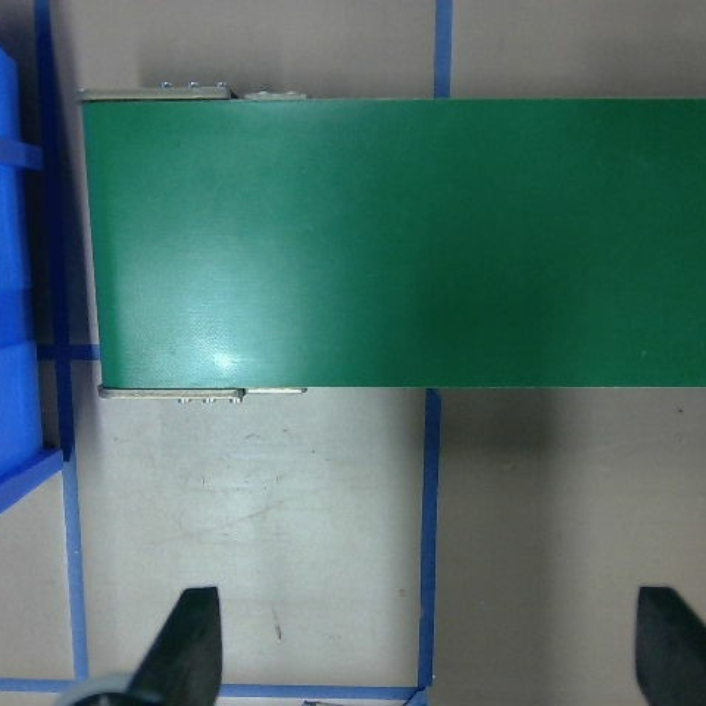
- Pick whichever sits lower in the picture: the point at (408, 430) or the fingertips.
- the fingertips
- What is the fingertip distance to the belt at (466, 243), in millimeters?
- 231 millimeters
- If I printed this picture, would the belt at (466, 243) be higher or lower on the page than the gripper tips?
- higher
